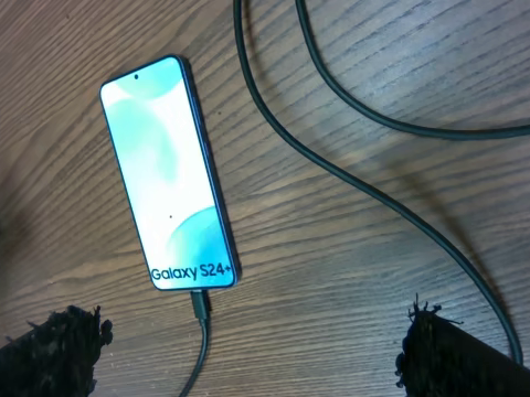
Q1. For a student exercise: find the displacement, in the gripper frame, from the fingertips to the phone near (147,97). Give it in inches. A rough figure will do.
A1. left: 3, up: 1, forward: 7

